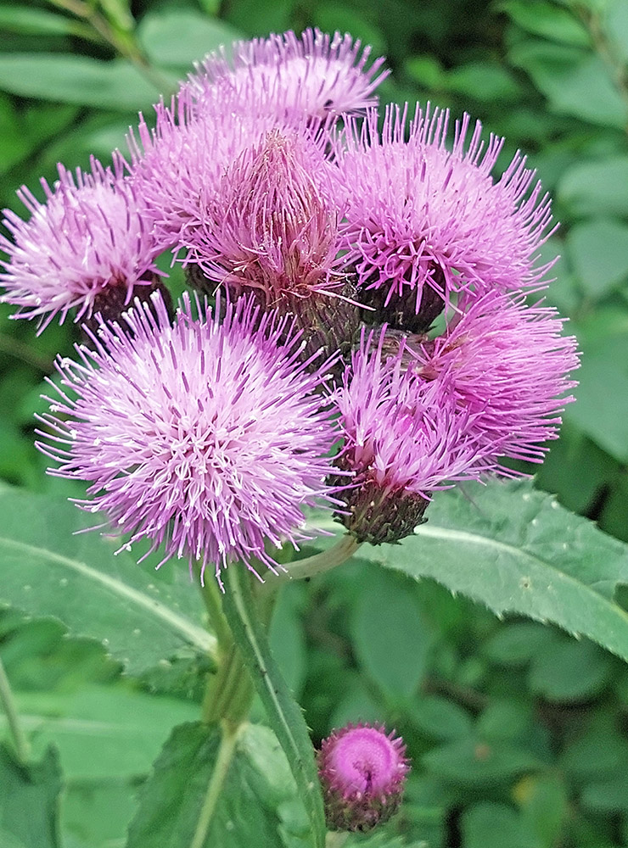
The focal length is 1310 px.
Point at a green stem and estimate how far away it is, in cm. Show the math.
Location: (317, 561)
Edge pixels: (265, 586), (360, 542)
Apparent size = √((360 − 265)² + (586 − 542)²) = 105 px
Real size ≈ 1.4 cm
Depth = focal length × real size / apparent size = 1310 × 1.4 / 105 = 17.5 cm
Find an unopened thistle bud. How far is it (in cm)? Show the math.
Location: (361, 776)
Edge pixels: (353, 829), (370, 725)
Apparent size = √((370 − 353)² + (829 − 725)²) = 105 px
Real size ≈ 1.5 cm
Depth = focal length × real size / apparent size = 1310 × 1.5 / 105 = 18.7 cm
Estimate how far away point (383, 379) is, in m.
0.173
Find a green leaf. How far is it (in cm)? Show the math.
Location: (390, 635)
Edge pixels: (376, 573), (404, 695)
Apparent size = √((404 − 376)² + (695 − 573)²) = 125 px
Real size ≈ 2.7 cm
Depth = focal length × real size / apparent size = 1310 × 2.7 / 125 = 28.3 cm
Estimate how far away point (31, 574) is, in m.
0.203
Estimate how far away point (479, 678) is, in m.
0.339
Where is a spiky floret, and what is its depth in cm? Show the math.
Location: (196, 430)
Edge pixels: (58, 369), (333, 501)
Apparent size = √((333 − 58)² + (501 − 369)²) = 305 px
Real size ≈ 3.9 cm
Depth = focal length × real size / apparent size = 1310 × 3.9 / 305 = 16.8 cm
